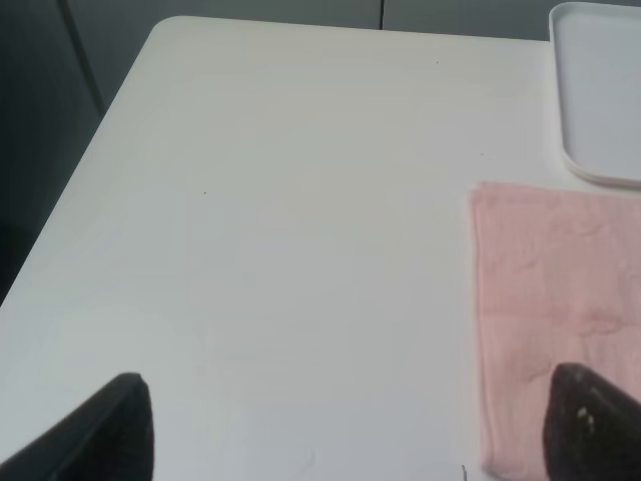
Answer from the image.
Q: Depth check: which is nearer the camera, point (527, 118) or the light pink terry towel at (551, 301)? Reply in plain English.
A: The light pink terry towel at (551, 301) is closer to the camera.
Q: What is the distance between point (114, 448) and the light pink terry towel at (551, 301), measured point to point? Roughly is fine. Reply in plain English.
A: Somewhere around 15 inches.
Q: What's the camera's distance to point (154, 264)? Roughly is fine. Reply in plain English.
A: I'd say 18 inches.
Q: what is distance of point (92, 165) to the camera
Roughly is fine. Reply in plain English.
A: Point (92, 165) sits about 20 inches away.
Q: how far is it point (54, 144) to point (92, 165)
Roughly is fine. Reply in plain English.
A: That's roughly 18 inches.
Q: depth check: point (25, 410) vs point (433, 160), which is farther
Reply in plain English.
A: It would be point (433, 160).
